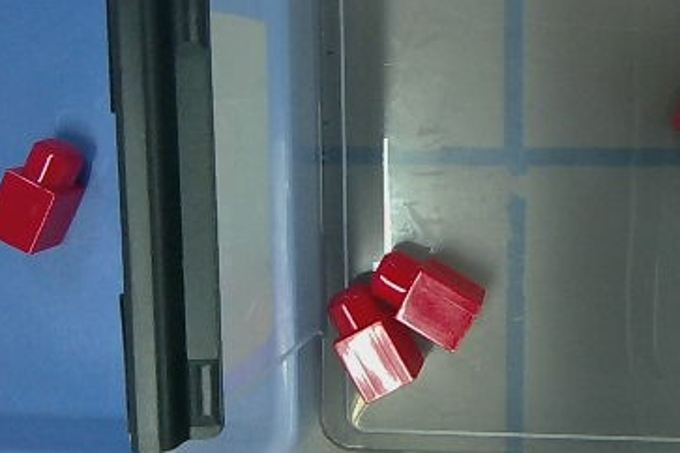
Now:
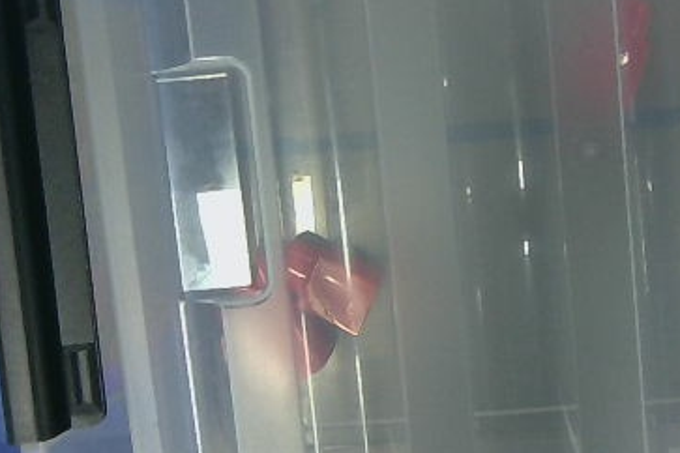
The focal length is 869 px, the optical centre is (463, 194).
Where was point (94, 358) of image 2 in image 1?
[217, 373]
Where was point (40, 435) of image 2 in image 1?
[162, 445]
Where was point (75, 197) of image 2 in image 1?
[211, 217]
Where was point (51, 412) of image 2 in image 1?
[173, 424]
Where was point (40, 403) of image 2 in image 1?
[164, 415]
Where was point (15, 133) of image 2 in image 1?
[160, 153]
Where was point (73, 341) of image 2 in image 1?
[199, 356]
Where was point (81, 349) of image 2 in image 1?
[205, 364]
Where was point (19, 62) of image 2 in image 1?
[168, 84]
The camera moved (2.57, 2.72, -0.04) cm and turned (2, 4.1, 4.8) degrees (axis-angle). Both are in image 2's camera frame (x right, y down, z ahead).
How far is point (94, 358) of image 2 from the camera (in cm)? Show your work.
In image 1: (217, 373)
Lens distortion: small
Without the rotation = (217, 373) rotated by (-2, -4.1, -4.8) degrees = (164, 433)
Shift in y = 433 − 358 = 75 px
Pixels from centre = 433 − 194 = 239 px
Depth = (focal length × move down − pixels from centre × move ahead) ÷ shift = (869 × 2.72 − 239 × (-0.04)) ÷ 75 = (2363.68 − (-9.56)) ÷ 75 = 2373.24 ÷ 75 = 31.6 cm
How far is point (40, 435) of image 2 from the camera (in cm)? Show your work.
In image 1: (162, 445)
Lens distortion: small
Without the rotation = (162, 445) rotated by (-2, -4.1, -4.8) degrees = (111, 514)
Shift in y = 514 − 435 = 79 px
Pixels from centre = 514 − 194 = 320 px
Depth = (focal length × move down − pixels from centre × move ahead) ÷ shift = (869 × 2.72 − 320 × (-0.04)) ÷ 79 = (2363.68 − (-12.8)) ÷ 79 = 2376.48 ÷ 79 = 30.1 cm
